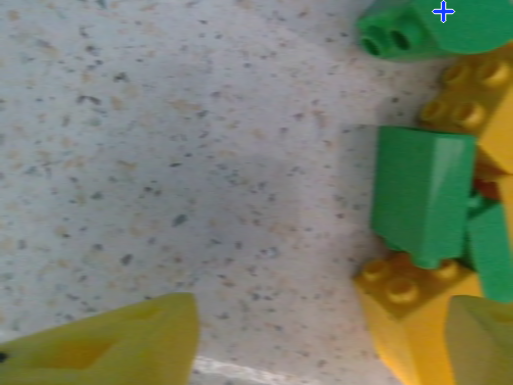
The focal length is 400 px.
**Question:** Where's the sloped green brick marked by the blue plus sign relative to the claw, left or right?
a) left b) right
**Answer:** b)

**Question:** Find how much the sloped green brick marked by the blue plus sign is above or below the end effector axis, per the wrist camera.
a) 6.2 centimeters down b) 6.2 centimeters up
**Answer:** b)

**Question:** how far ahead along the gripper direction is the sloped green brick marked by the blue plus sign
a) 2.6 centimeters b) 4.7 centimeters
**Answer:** b)

